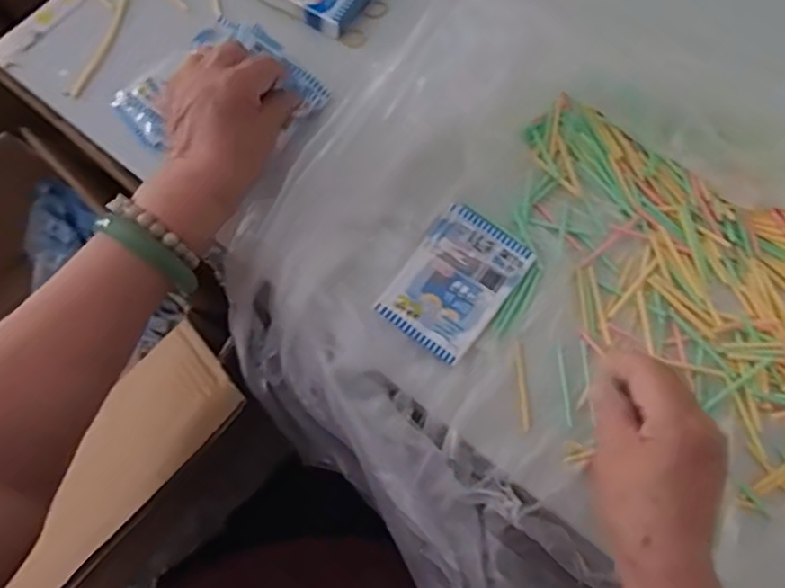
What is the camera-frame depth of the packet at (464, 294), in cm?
44.7
